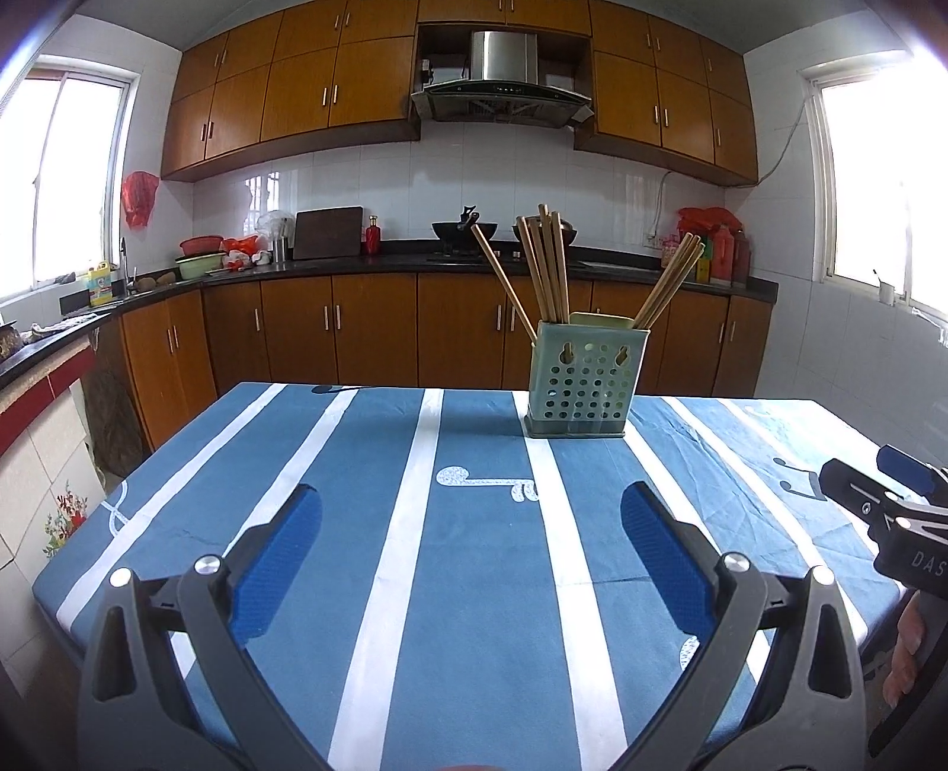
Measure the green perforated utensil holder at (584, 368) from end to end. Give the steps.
Real size ≈ 15.6 cm
Opposite edges: (580, 437), (593, 313)
Size in pixels = sqrt((593 - 580)^2 + (437 - 313)^2) = 125 px
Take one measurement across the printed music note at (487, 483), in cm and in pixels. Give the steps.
Real size ≈ 10.1 cm
Opposite edges: (436, 474), (536, 492)
Size in pixels = sqrt((536 - 436)^2 + (492 - 474)^2) = 102 px
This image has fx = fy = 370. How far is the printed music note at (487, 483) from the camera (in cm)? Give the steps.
Depth = focal length * real size / size in pixels = 370 * 10.1 / 102 = 36.6 cm
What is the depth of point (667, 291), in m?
0.354
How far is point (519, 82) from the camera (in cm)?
120.6
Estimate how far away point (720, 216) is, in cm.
166.9
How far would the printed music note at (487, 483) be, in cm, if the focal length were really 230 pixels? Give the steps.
Depth = focal length * real size / size in pixels = 230 * 10.1 / 102 = 22.8 cm
